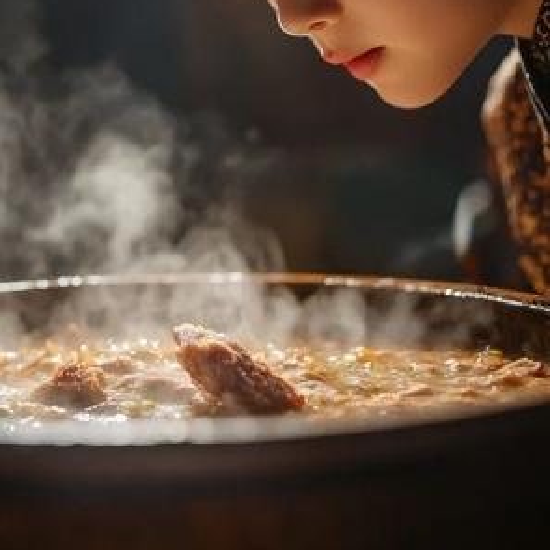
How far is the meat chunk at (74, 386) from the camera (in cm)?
79.8
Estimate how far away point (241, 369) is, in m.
0.774
